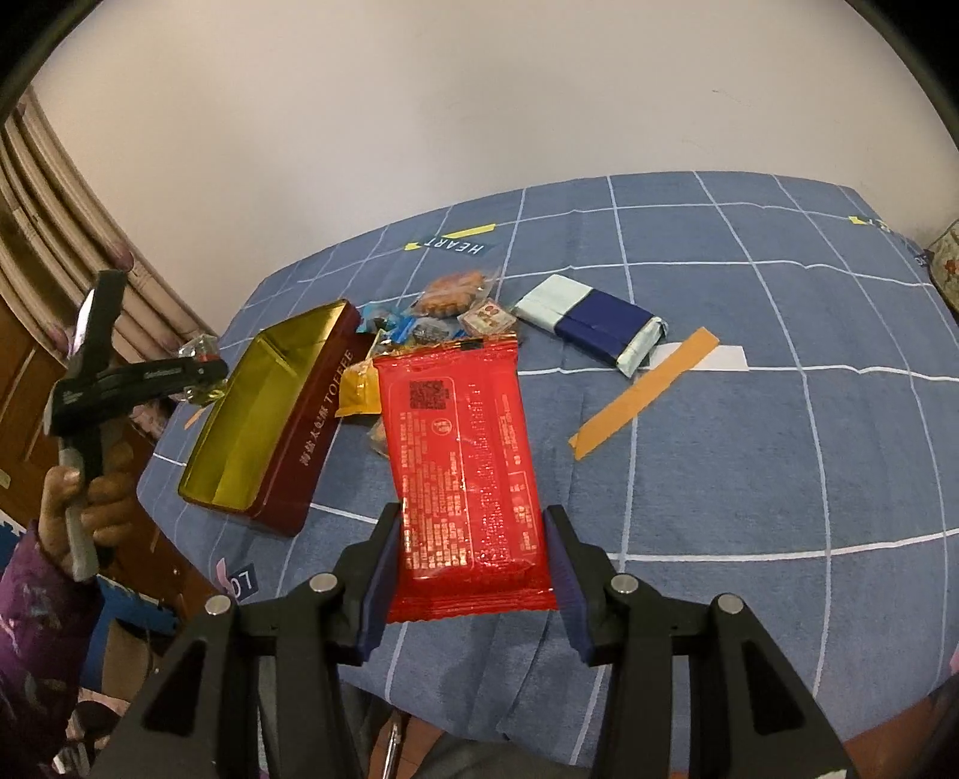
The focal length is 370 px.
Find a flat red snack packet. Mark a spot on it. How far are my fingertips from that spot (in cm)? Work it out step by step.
Where the fingertips would meet: at (475, 515), depth ~ 12.9 cm
Flat red snack packet: at (462, 462), depth ~ 12.5 cm
Ahead = object depth - fingertip depth = 12.5 - 12.9 = -0.4 cm
Right of the fingertips ~ -0.4 cm
Down from the fingertips ~ -2.0 cm
Straight-line distance = sqrt(ahead**2 + right**2 + down**2) = sqrt((-0.4)**2 + (-0.4)**2 + (-2.0)**2) = 2.1 cm
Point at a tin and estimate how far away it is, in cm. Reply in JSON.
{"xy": [300, 444], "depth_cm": 27.7}
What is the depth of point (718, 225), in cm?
28.2
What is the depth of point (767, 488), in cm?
15.3
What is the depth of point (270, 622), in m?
0.063
